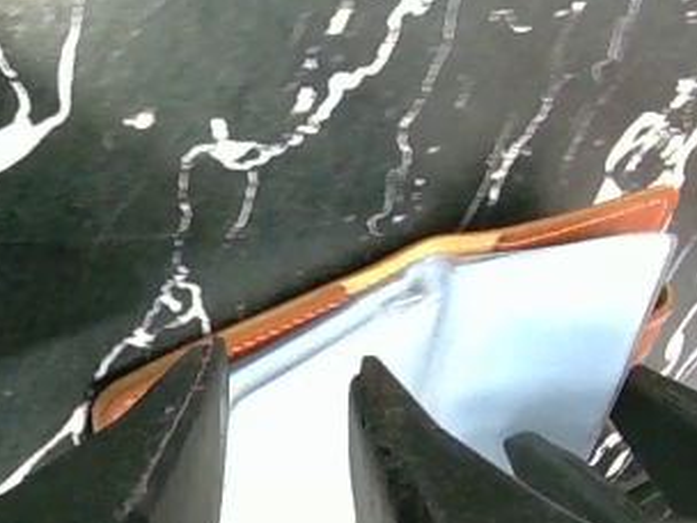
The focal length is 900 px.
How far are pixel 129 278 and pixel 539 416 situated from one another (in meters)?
0.143

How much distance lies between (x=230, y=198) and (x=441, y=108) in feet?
0.168

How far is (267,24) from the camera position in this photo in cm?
13.8

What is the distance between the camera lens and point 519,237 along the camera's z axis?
21.0 cm

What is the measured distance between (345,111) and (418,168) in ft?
0.103

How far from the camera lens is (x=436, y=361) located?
8.58 inches

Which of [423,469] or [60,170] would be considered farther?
[60,170]

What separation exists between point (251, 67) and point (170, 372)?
0.049 meters

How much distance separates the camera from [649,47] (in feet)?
0.745

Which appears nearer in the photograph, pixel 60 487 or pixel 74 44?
pixel 60 487

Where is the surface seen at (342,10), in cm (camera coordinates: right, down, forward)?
(-0.1, -4.1, 14.7)

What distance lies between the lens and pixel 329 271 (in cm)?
18.9

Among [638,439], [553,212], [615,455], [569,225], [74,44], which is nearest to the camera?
[74,44]

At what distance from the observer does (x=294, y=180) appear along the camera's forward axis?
0.164 meters

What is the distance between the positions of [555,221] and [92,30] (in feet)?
0.433

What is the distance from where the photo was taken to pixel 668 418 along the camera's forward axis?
0.267 m

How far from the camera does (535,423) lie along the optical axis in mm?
256

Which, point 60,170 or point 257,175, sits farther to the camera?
point 257,175

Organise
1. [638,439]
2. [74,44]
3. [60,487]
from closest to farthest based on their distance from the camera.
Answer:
1. [60,487]
2. [74,44]
3. [638,439]

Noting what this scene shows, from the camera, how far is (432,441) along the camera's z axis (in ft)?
0.338

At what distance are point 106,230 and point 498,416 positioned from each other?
14.0 centimetres

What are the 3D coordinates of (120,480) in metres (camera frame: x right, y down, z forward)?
(-0.023, 0.022, 0.089)

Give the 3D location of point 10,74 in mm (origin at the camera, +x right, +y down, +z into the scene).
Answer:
(-44, -24, 113)
